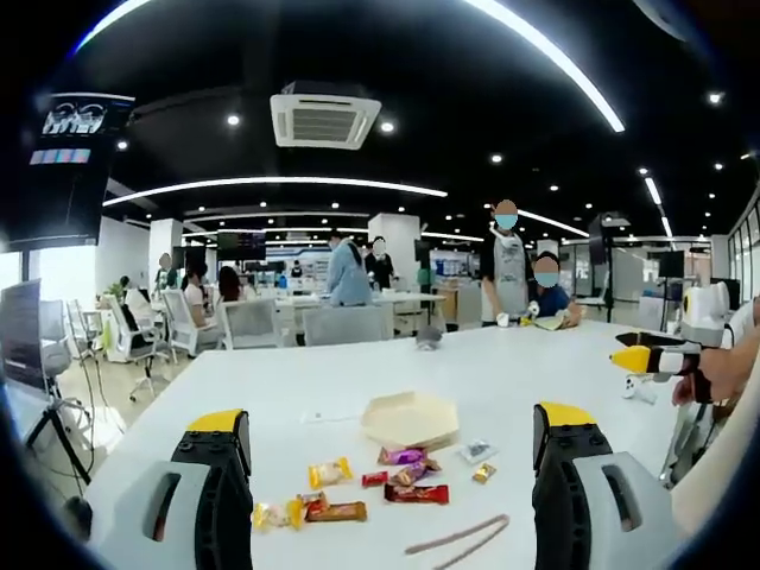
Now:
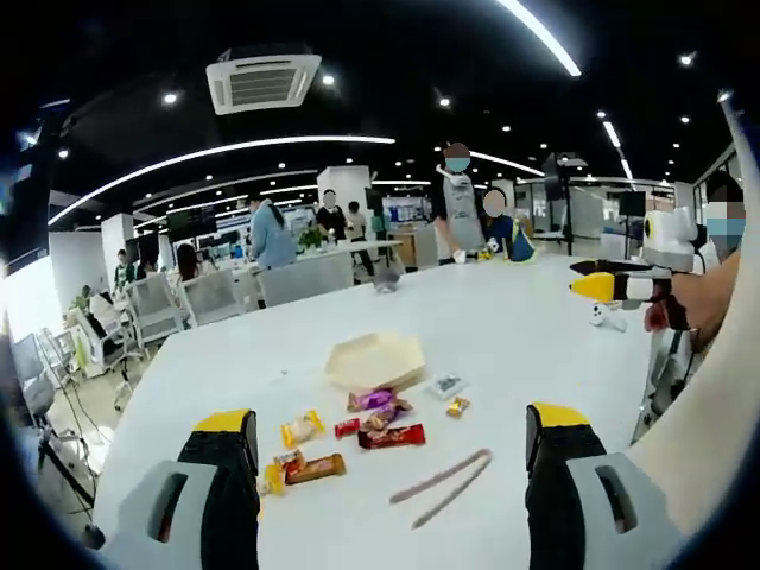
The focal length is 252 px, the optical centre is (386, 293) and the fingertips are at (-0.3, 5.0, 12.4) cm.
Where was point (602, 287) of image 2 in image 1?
[639, 360]
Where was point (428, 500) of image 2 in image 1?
[442, 554]
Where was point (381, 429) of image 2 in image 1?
[408, 485]
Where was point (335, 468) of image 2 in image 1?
[357, 514]
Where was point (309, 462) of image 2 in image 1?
[332, 505]
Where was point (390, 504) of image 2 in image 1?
[405, 554]
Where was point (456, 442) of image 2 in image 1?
[477, 505]
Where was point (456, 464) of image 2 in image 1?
[474, 526]
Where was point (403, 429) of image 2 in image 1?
[429, 488]
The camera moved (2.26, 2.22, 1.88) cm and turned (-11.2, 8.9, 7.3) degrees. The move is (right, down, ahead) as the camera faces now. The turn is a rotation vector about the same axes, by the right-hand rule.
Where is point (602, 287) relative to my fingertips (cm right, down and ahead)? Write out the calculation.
Match in image 1: (639, 360)
Lens distortion: too large to triangulate
Estimated depth ≈ 19.7 cm
Right of the camera ≈ 23.3 cm
Down from the camera ≈ -0.6 cm
Offset = (right, down, depth) - fingertips = (23.3, -0.6, 19.7) - (-0.3, 5.0, 12.4) = (23.6, -5.6, 7.3) cm
Would closing now pinch that exact spot? no
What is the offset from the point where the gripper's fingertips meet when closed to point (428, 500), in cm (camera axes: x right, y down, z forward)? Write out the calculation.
Match in image 1: (442, 554)
Lens distortion: too large to triangulate
Estimated depth ≈ 21.5 cm
Right of the camera ≈ 4.8 cm
Down from the camera ≈ 24.0 cm
Offset = (right, down, depth) - fingertips = (4.8, 24.0, 21.5) - (-0.3, 5.0, 12.4) = (5.1, 19.0, 9.1) cm
Would closing now pinch that exact spot? no
